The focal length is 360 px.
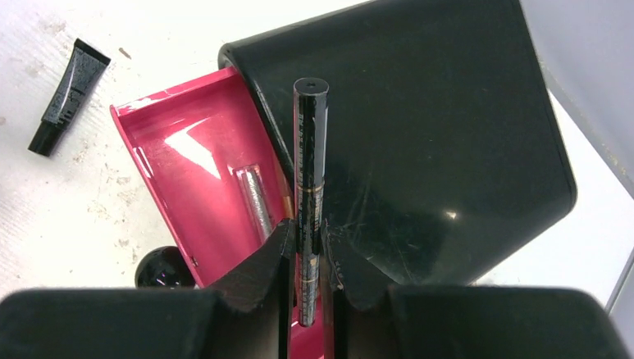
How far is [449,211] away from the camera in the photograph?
8.20 inches

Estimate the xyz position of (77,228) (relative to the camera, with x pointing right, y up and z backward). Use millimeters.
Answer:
(-203, -41, -297)

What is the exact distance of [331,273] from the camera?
0.286 feet

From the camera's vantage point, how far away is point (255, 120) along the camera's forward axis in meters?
0.217

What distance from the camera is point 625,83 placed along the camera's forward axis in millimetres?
457

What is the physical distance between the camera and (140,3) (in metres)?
0.315

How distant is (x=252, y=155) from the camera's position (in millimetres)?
217

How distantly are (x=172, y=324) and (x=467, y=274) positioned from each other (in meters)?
0.215

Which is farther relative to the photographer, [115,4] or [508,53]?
[115,4]

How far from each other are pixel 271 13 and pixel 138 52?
0.134 metres

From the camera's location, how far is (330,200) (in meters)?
0.181

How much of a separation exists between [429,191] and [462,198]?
25mm

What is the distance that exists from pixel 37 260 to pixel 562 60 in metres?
0.645

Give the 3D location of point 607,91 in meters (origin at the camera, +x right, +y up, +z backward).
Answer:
(0.395, 0.120, -0.483)

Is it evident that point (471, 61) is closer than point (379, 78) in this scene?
No

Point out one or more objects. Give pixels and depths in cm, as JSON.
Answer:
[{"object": "thin black pencil", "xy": [310, 147], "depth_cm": 10.9}, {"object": "silvery tube", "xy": [257, 200], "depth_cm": 20.9}, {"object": "black cabinet", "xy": [444, 147], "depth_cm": 20.7}]

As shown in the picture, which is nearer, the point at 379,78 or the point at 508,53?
the point at 379,78

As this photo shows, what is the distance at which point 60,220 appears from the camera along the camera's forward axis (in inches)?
11.53
